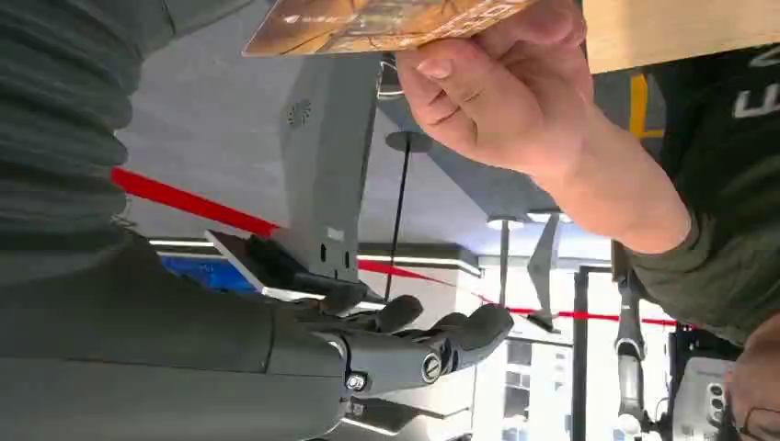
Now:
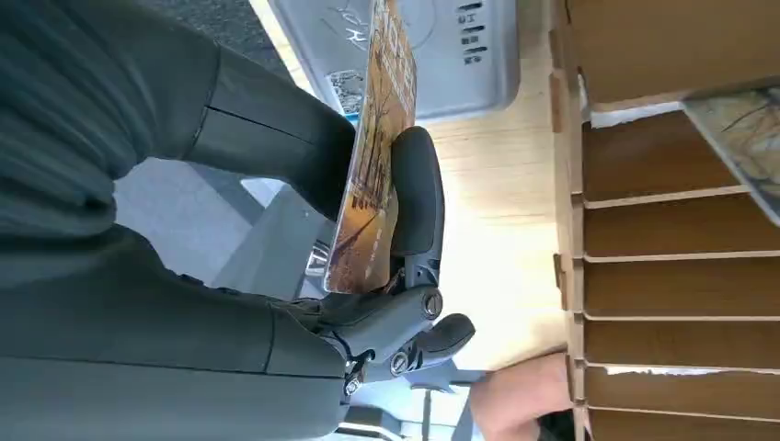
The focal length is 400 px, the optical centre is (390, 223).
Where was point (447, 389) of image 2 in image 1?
[525, 219]
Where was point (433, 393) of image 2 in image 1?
[511, 225]
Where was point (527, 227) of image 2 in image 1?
out of view
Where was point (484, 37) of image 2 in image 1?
out of view
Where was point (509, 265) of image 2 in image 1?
out of view
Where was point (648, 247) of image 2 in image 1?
out of view
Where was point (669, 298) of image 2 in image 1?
out of view
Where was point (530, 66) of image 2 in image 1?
out of view
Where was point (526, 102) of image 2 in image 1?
out of view
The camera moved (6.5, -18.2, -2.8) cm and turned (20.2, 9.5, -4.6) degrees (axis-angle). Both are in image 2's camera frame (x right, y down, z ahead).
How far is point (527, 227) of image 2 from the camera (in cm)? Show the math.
Same point in image 1: out of view, so can't triangulate
Depth by eye ≈ 28.5 cm
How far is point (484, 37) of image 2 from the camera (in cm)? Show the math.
Same point in image 1: out of view, so can't triangulate
Depth by eye ≈ 14.6 cm
